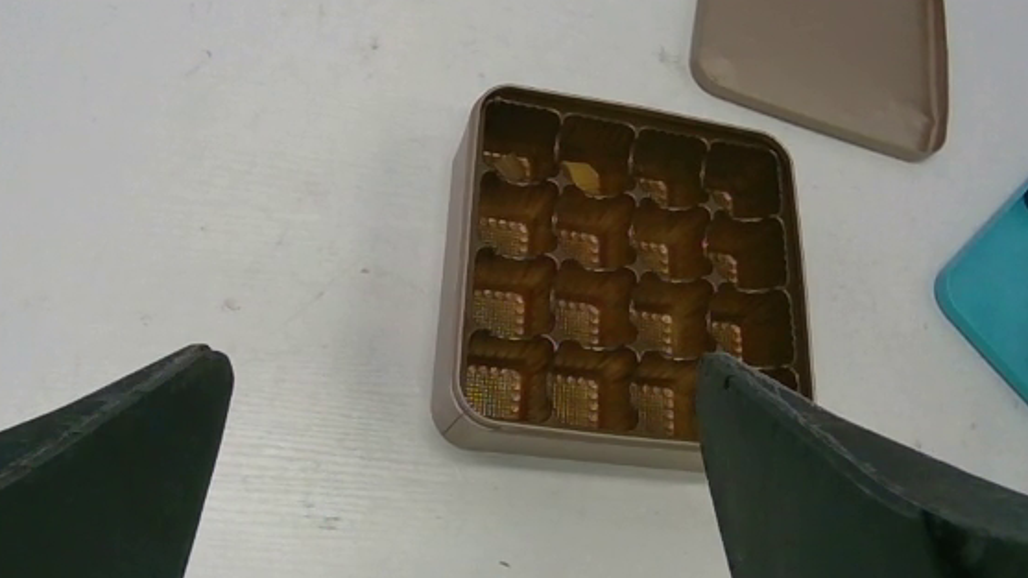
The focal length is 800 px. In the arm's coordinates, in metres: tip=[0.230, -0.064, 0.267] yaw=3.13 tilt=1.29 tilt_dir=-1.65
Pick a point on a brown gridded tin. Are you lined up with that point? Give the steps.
Brown gridded tin: pixel (622, 257)
Where the gripper would land if lowered vertically: (354, 518)
Gap right in the picture: about 0.135 m
Gap up in the picture: about 0.141 m
Picture right, in the arm's axes = (cos(yaw), sin(yaw)) = (cos(3.13), sin(3.13)) = (-1.000, 0.012)
Picture up, in the arm's axes = (-sin(yaw), cos(yaw)) = (-0.012, -1.000)
Move = gap right * picture right + gap up * picture up = 0.135 * (-1.000, 0.012) + 0.141 * (-0.012, -1.000) = (-0.137, -0.139) m
New position = tip + move = (0.230, -0.064) + (-0.137, -0.139) = (0.093, -0.203) m
Length of the move = sqrt((-0.137)^2 + (-0.139)^2) = 0.195 m
Lined up (within 0.02 m)? 0.195 >= 0.02, so no
